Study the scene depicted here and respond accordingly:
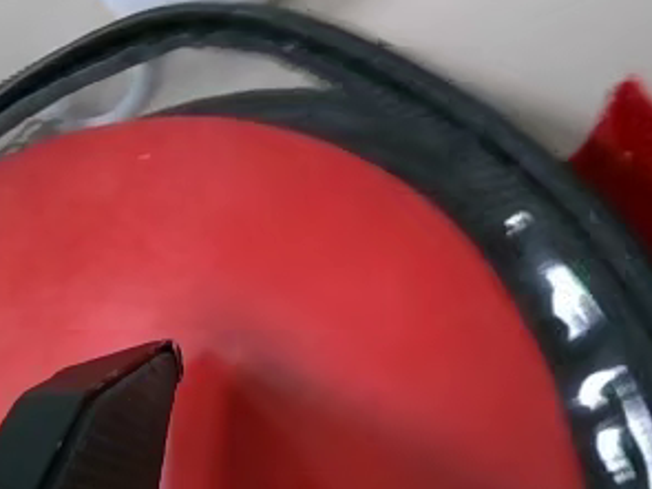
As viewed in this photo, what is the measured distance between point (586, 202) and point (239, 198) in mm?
47

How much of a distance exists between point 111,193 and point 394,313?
5.0 cm

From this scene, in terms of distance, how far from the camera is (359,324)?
106 mm

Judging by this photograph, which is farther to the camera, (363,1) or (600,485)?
(363,1)

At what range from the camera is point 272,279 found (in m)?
0.114

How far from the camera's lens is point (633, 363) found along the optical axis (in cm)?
9.0

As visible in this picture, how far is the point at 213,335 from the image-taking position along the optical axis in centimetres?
11.4

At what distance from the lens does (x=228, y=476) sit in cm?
10.5

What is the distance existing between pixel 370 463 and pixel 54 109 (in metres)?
0.115

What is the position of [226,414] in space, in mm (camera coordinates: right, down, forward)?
(-12, 21, 108)

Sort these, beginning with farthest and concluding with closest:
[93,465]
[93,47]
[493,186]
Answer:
1. [93,47]
2. [493,186]
3. [93,465]

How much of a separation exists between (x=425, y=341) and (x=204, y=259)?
0.114ft

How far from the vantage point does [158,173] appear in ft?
0.421

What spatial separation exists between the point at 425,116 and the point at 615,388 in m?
0.048

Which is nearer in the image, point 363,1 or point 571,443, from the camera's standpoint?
point 571,443

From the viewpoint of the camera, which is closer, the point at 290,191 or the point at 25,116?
the point at 290,191

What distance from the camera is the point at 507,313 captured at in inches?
3.92

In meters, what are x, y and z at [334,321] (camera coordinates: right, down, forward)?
(0.001, 0.010, 0.108)

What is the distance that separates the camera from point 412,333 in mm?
102

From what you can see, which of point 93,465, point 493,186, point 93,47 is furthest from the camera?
point 93,47

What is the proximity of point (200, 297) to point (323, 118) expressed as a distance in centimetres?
3.2

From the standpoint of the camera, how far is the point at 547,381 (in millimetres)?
94

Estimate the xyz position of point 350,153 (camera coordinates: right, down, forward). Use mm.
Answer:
(3, -12, 117)
